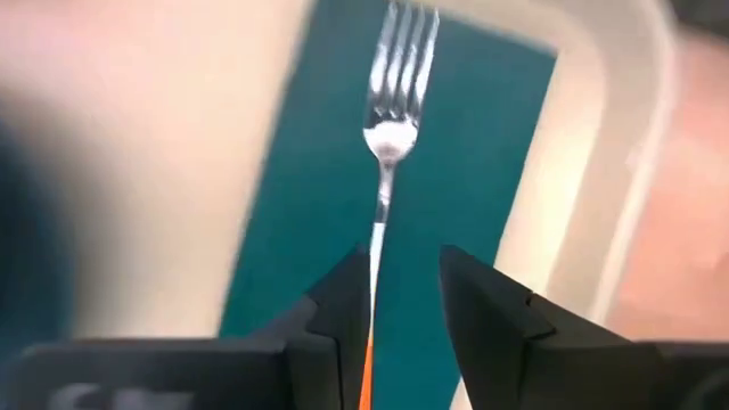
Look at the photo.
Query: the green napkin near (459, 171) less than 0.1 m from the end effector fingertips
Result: Yes
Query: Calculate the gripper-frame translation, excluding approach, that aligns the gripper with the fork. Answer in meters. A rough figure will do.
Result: 0.01 to the right and 0.06 up
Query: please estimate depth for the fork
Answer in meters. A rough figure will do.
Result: 0.15
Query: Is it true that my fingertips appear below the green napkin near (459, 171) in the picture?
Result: Yes
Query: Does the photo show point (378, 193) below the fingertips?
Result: No
